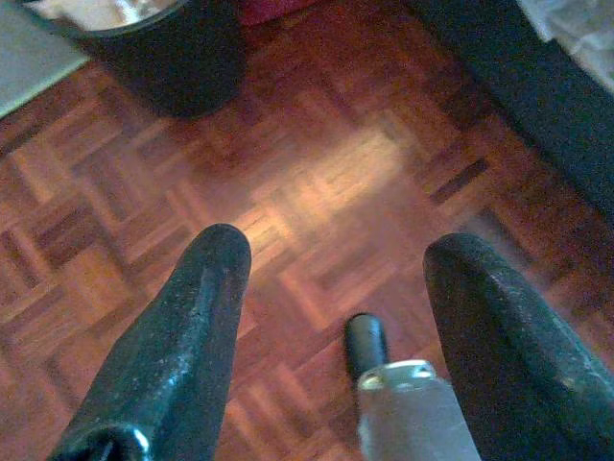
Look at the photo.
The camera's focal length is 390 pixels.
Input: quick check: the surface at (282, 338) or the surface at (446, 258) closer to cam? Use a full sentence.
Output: Between the surface at (446, 258) and the surface at (282, 338), the nearer to the camera turns out to be the surface at (446, 258).
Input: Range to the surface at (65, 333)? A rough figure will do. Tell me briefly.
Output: The scene depth at the surface at (65, 333) is 671 millimetres.
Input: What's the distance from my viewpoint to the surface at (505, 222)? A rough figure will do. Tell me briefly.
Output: The surface at (505, 222) is at a depth of 677 millimetres.
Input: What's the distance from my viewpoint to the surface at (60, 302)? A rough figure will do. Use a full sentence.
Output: The range from the camera to the surface at (60, 302) is 682 millimetres.
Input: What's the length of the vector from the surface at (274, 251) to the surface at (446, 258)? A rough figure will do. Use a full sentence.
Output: The distance separating the surface at (274, 251) and the surface at (446, 258) is roughly 599 millimetres.
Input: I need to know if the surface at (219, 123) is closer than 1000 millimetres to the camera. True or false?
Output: true
